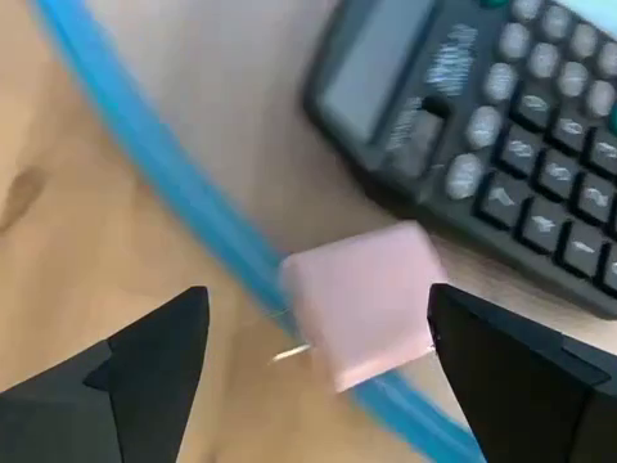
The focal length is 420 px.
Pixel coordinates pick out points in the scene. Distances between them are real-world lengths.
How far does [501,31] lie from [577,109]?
0.044m

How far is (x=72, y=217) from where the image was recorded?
14.4 centimetres

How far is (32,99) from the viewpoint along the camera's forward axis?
155 mm

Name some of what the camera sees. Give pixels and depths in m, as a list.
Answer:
- pale pink plug-in charger block [366,302]: 0.133 m
- black calculator [514,143]: 0.161 m

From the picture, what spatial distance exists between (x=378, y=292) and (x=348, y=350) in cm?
2.1

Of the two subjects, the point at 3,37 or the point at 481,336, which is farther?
the point at 3,37

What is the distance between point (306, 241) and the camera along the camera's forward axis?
15.7 cm

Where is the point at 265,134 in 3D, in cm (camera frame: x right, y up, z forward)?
(-1.8, 3.9, 16.8)

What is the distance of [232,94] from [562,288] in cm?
14.7

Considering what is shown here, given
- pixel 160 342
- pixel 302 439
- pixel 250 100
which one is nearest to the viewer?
pixel 160 342

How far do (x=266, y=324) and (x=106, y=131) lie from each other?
0.096 metres

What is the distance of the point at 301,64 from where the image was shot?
0.181 meters

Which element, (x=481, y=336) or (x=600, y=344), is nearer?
(x=481, y=336)

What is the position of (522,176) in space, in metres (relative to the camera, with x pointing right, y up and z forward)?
(0.080, 0.020, 0.160)

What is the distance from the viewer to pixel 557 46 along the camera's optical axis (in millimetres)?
180

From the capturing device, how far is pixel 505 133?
16.3cm

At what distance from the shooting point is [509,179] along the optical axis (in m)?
0.158

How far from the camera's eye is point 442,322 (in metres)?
0.100
